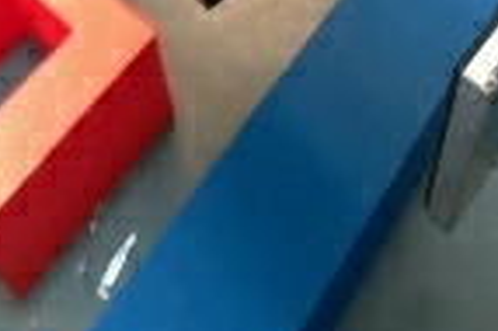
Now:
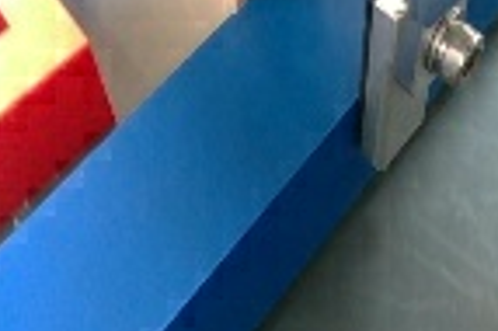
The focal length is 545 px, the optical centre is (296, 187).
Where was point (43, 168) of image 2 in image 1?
[115, 167]
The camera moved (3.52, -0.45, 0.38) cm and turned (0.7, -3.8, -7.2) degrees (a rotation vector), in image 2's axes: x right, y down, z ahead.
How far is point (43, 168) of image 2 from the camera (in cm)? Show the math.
In image 1: (115, 167)
Lens distortion: small
Without the rotation = (115, 167) rotated by (-0.7, 3.8, 7.2) degrees = (158, 154)
Parallax in x = 158 − 43 = 115 px
Pixels from centre = 158 − 296 = -138 px
Depth = (focal length × move right − pixels from centre × move ahead) ÷ parallax = (545 × 3.52 − (-138) × 0.38) ÷ 115 = (1918.4 − (-52.44)) ÷ 115 = 1970.84 ÷ 115 = 17.1 cm
